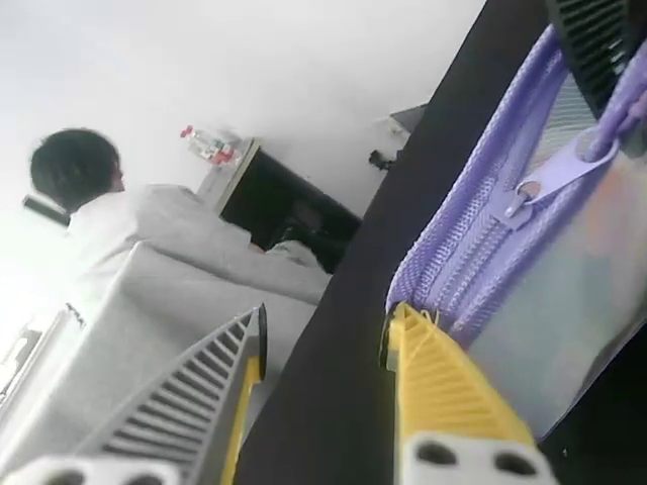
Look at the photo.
Operator: How far is pixel (x=329, y=174) from me, looking through this camera (m)? Round it. Reply in plain English.
Robot: Looks like 1.9 metres.
Operator: From this vantage point, how far off is pixel (x=53, y=57) (m)? Round it. Reply in plain English.
Robot: 1.7 metres or so.
Operator: Estimate how far from the lens pixel (x=35, y=255) is. Give it in m. Round it. Reply in plain English.
Robot: Its depth is about 1.9 metres.
Operator: Report the depth value at pixel (x=621, y=418). Give it in m. Round it. Reply in plain English.
Robot: The camera is 0.3 metres from pixel (x=621, y=418).
Operator: Range to pixel (x=49, y=69) (m)? Round it. Reply in plain English.
Robot: Somewhere near 1.7 metres.
Operator: Report the depth value at pixel (x=232, y=102). Give it in m. Round it. Reply in plain English.
Robot: Somewhere near 1.8 metres.
